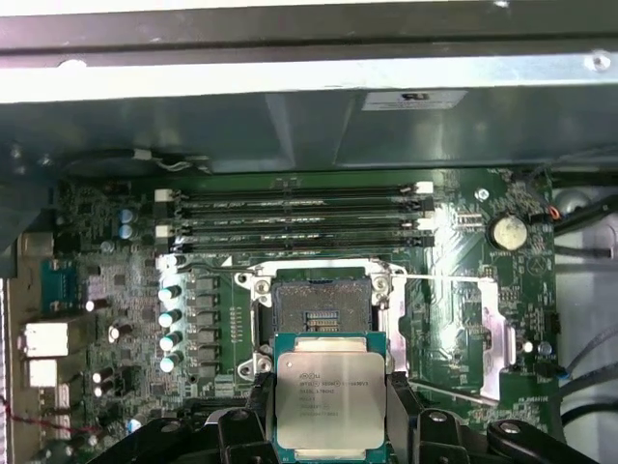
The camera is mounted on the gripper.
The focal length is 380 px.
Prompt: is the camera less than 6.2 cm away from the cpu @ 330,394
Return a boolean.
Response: False

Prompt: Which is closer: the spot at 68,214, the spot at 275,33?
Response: spot at 275,33

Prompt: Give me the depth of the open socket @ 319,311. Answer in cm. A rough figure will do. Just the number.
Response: 23

